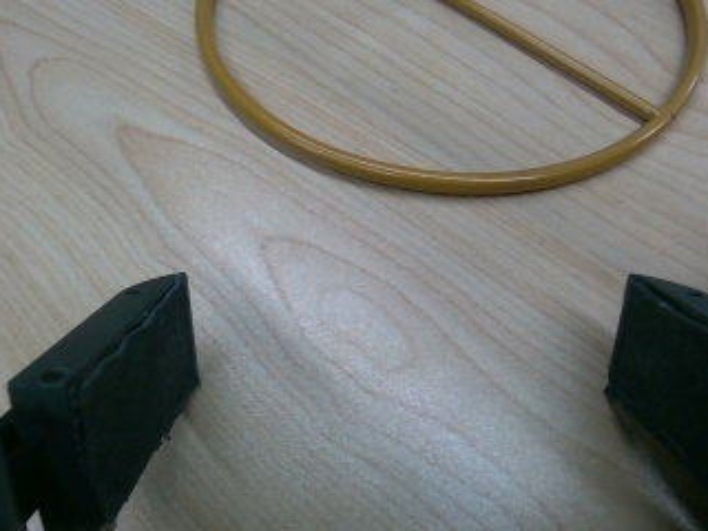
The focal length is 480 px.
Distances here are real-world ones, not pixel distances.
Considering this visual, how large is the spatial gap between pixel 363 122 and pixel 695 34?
0.343 ft

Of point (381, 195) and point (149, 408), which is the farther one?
point (381, 195)

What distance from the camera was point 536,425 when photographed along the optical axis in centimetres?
9.5

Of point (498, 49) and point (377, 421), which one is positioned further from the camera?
point (498, 49)

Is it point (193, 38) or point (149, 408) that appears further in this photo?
point (193, 38)

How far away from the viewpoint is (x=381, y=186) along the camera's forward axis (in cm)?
12.3

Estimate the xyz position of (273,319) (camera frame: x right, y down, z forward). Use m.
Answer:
(-0.018, 0.012, 0.107)

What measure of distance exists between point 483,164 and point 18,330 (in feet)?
0.387

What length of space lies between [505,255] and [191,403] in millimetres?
77

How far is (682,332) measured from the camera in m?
0.069

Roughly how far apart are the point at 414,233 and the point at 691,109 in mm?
90

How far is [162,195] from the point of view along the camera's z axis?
12.4 centimetres

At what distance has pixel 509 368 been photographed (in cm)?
10.1

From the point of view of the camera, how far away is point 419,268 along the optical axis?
0.112m

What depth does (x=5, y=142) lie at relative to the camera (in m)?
0.135

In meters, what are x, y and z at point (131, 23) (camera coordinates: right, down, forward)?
(-0.073, -0.080, 0.158)

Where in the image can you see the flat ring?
(445, 167)

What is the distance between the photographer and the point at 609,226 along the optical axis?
0.380ft
